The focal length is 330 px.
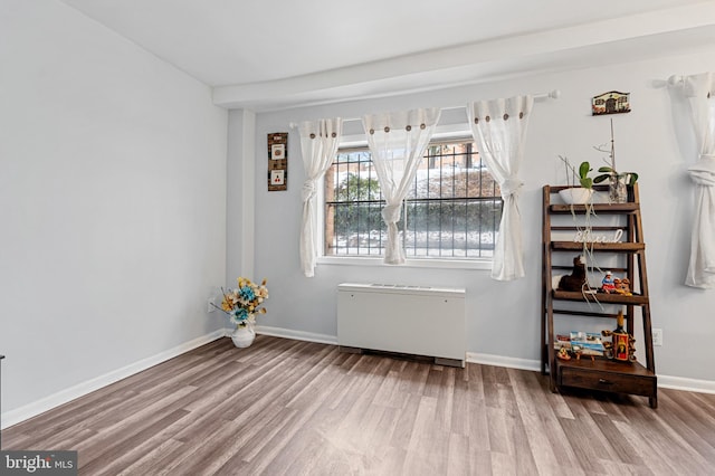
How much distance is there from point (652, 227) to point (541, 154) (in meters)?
0.98

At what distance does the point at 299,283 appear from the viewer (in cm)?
364

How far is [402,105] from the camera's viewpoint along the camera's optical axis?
10.6 ft

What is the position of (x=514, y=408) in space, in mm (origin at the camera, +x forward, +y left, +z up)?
(2205, -1039, -1128)

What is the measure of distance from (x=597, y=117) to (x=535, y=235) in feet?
3.42

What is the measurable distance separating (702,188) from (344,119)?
2.94 m

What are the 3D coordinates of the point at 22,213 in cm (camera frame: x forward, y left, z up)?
(204, 205, 15)

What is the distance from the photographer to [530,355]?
9.37 feet

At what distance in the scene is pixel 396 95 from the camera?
325cm

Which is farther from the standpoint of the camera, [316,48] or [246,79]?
[246,79]

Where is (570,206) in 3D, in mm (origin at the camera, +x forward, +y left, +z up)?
(2578, -1647, 246)

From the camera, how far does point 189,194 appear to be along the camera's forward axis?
3.27 m

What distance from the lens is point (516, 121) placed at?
2.80 m

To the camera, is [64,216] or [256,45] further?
[256,45]

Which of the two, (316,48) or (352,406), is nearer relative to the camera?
(352,406)

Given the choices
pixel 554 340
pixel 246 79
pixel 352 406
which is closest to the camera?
pixel 352 406

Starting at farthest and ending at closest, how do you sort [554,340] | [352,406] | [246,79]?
1. [246,79]
2. [554,340]
3. [352,406]

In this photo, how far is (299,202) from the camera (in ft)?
11.8

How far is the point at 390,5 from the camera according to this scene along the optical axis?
7.26ft

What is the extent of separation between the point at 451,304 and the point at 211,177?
275 centimetres

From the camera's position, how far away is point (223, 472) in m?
1.60

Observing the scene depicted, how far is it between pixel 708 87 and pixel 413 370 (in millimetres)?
3032

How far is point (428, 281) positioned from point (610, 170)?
1662mm
